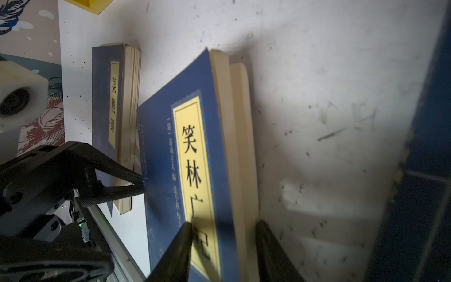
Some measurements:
Am I supposed to move up or down in my camera frame to point at the book seen at 196,137?

Up.

How far in front of the tool tip does the book seen at 196,137 sit along the gripper's pointing direction, ignoring sideways offset?

1.4 centimetres.

Need the left-right offset of the book seen at 196,137 wrt the fingertips.

1.4 centimetres left.

